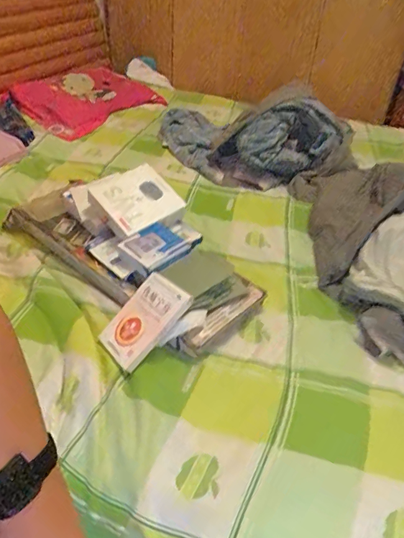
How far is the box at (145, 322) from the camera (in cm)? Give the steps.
Opposite edges: (178, 286), (114, 361)
True size ≈ 18.2 cm
Apparent size = √((178 − 114)² + (361 − 286)²) = 99 px
Focal length ≈ 420 px
Distance = focal length × true size ÷ apparent size = 420 × 18.2 ÷ 99 = 77.2 cm
